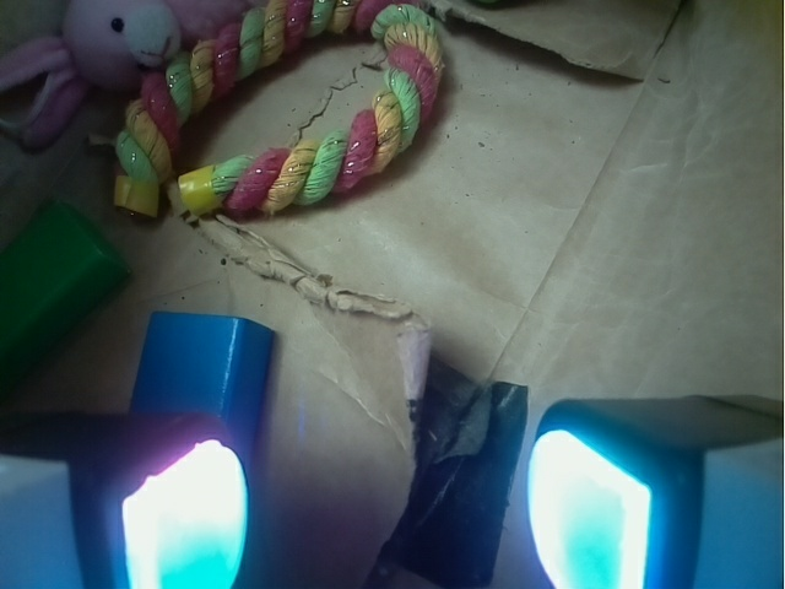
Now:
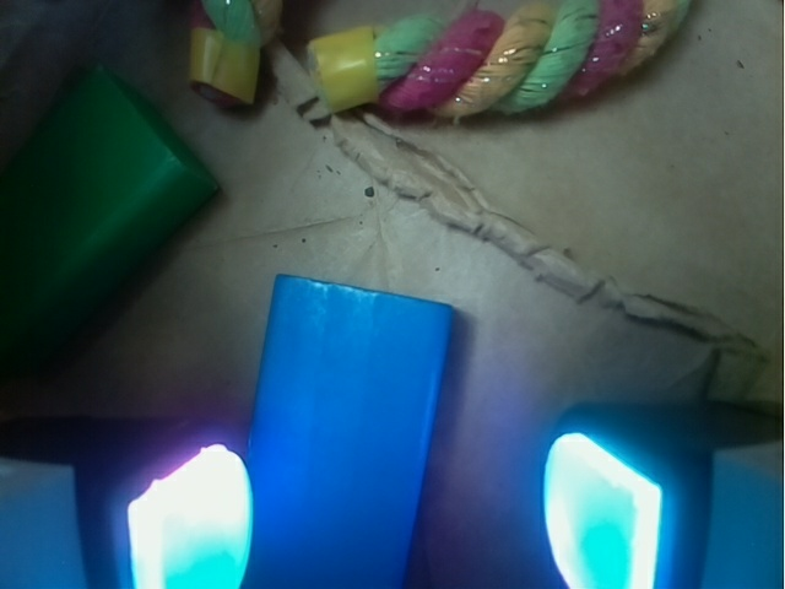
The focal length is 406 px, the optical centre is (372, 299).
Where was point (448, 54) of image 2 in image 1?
moved
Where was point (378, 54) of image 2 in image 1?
moved
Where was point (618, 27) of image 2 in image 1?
moved
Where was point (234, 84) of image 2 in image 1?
moved
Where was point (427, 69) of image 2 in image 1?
moved
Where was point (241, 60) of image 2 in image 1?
moved
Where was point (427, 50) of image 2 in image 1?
moved
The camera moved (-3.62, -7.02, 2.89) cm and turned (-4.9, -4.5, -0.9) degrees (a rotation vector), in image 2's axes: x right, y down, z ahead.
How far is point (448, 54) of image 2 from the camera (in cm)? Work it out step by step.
In image 1: it moved, so can't triangulate
Depth ≈ 7.7 cm
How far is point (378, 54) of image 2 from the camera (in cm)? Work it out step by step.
In image 1: it moved, so can't triangulate
Depth ≈ 7.9 cm
